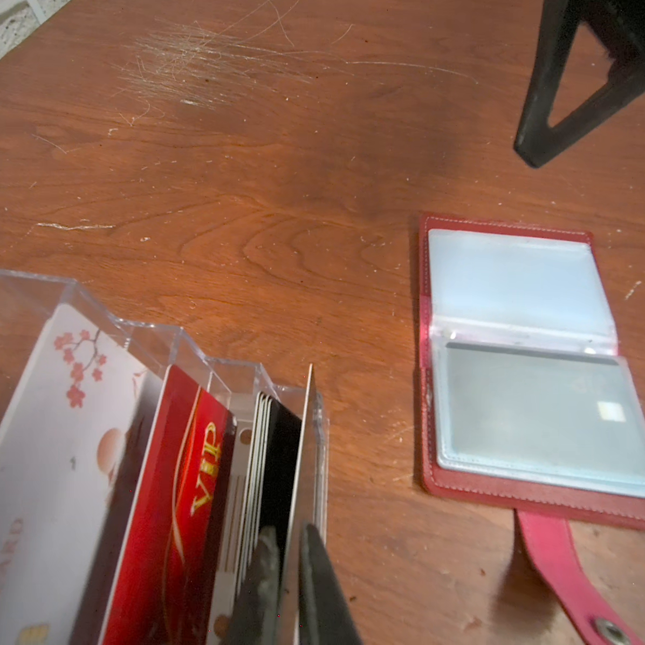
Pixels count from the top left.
To aim the arm at the red VIP card at (160,556), jog it 35 mm left and 10 mm down.
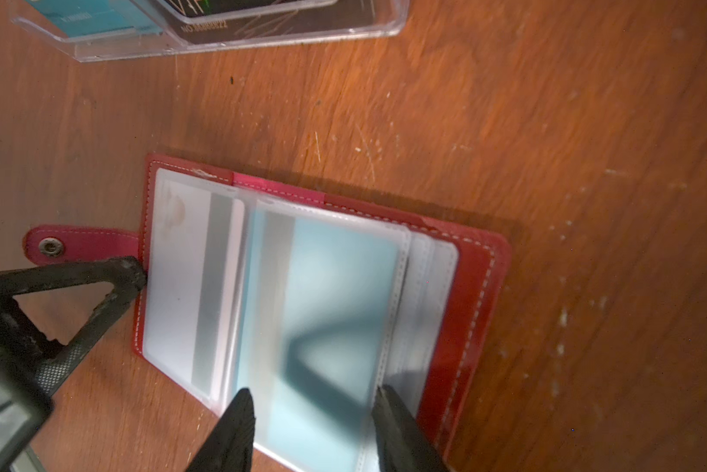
To aim the arm at the black credit card at (226,1), jog it 30 mm left and 111 mm up.
